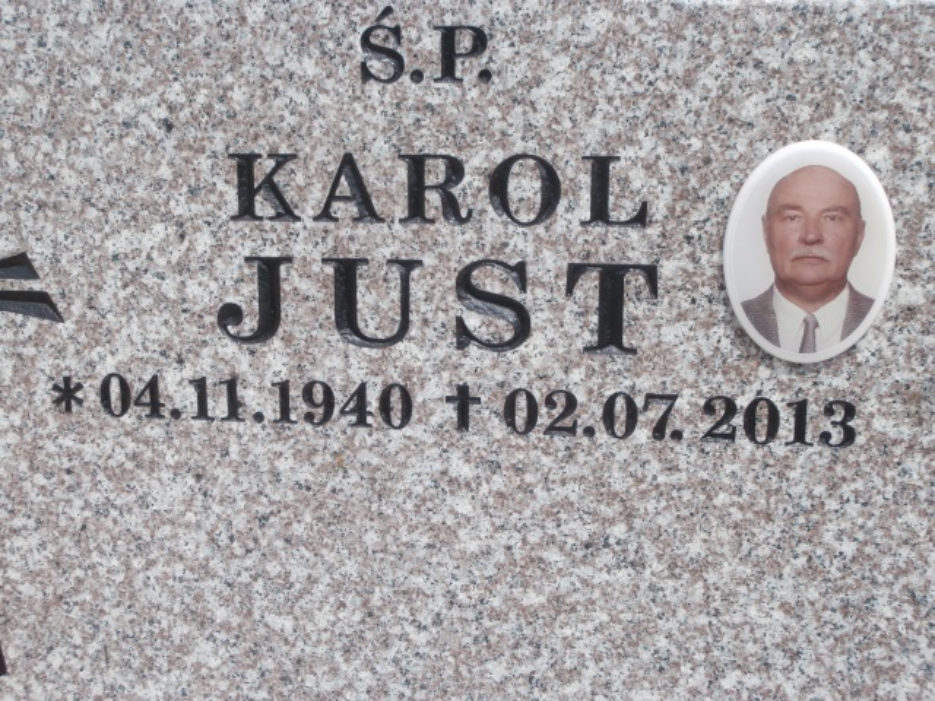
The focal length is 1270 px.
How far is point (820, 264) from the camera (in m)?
0.676
